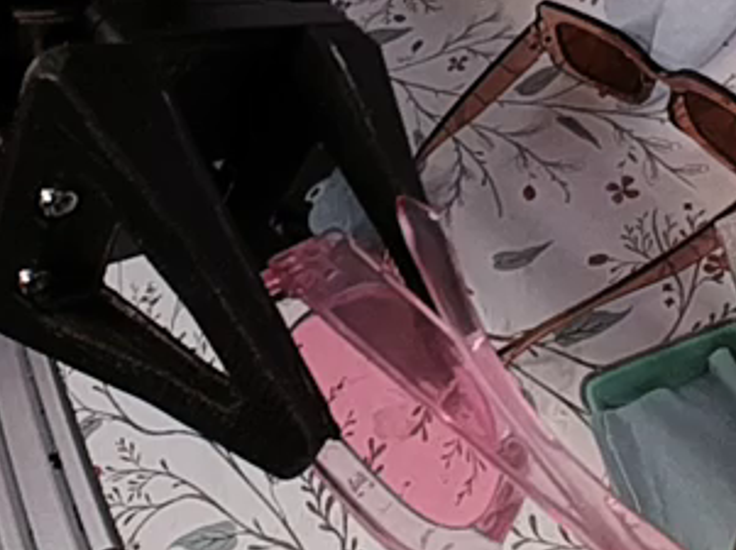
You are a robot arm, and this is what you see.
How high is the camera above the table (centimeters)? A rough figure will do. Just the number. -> 28
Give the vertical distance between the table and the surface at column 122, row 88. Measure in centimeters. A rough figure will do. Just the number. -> 21
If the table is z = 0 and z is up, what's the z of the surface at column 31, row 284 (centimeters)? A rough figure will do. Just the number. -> 19
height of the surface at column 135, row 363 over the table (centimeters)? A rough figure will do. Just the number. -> 18
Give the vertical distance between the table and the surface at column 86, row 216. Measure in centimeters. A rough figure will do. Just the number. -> 20
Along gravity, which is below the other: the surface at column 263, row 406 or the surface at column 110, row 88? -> surface at column 263, row 406
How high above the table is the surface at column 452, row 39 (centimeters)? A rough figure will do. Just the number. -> 0
